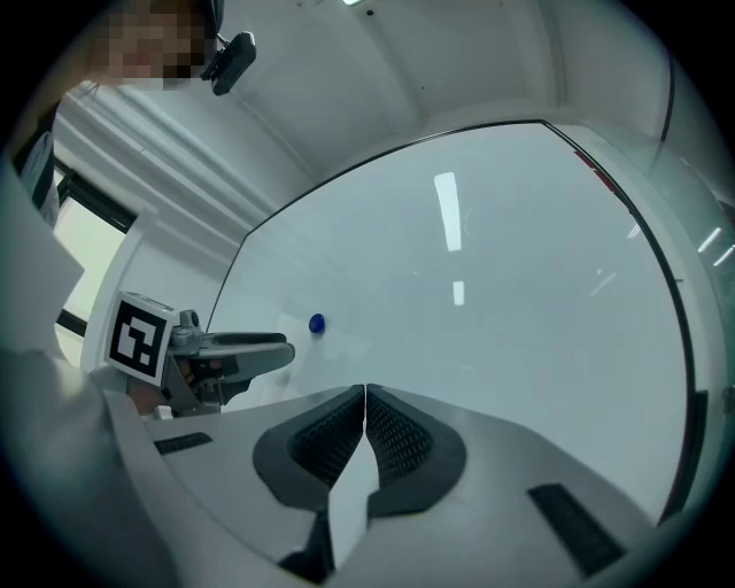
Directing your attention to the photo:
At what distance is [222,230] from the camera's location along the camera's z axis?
1081 mm

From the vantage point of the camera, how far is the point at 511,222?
16.4 centimetres

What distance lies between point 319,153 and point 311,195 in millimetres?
1772

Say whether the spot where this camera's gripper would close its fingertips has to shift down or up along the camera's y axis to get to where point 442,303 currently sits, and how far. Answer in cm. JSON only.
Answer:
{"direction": "up", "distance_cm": 4.8}

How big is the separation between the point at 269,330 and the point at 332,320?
0.16 metres

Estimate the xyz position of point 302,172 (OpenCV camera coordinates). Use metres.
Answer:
(-0.761, -1.470, 1.699)

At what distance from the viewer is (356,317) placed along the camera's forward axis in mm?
220

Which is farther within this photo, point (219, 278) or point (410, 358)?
point (219, 278)

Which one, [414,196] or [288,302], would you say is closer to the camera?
[414,196]

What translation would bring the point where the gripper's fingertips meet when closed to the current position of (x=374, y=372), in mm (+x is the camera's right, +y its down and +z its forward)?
(15, 27, 73)

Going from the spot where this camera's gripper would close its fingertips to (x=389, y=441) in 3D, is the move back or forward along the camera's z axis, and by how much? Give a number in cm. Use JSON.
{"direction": "back", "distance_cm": 3.0}

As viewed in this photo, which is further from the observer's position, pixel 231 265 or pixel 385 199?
pixel 231 265

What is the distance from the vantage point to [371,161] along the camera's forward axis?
40.4cm

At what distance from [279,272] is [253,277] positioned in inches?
6.41

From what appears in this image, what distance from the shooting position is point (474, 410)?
0.395ft

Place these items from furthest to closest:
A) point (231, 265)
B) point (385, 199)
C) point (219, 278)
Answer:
point (219, 278)
point (231, 265)
point (385, 199)

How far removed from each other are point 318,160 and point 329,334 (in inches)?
89.47

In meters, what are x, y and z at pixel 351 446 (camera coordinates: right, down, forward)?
(-0.010, 0.091, 0.088)

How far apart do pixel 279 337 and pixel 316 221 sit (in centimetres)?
29.6

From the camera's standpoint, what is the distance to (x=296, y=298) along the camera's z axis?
0.30 metres

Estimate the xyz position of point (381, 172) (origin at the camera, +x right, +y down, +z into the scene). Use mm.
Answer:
(32, -288, 346)

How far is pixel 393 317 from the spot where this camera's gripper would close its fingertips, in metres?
0.10

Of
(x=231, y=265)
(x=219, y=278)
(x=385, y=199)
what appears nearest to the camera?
(x=385, y=199)

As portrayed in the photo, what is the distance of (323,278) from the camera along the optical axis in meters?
0.29

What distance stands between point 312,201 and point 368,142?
1.75 meters

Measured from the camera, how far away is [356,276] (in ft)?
0.82

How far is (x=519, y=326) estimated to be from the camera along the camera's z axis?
0.418ft
